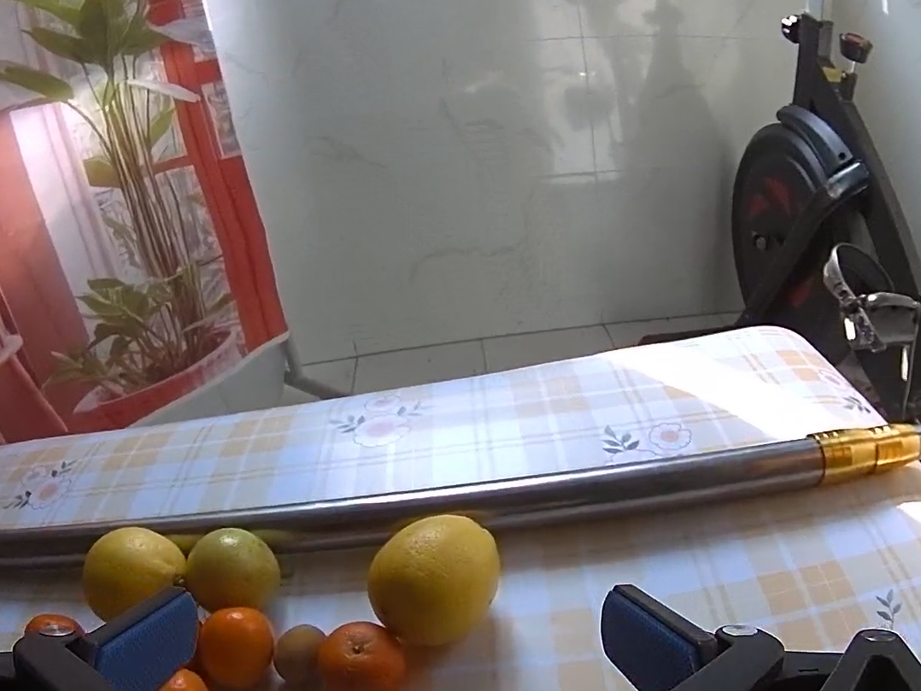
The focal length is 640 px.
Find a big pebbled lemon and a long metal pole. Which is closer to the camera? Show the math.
Big pebbled lemon: pixel (431, 582), depth ≈ 25.5 cm
Long metal pole: pixel (835, 455), depth ≈ 28.5 cm
Compare the depths: 25.5 < 28.5
Answer: big pebbled lemon
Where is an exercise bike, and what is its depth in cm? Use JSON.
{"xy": [796, 243], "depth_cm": 86.3}
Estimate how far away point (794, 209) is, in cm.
88.3
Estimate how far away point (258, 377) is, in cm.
124.3
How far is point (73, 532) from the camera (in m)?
0.351
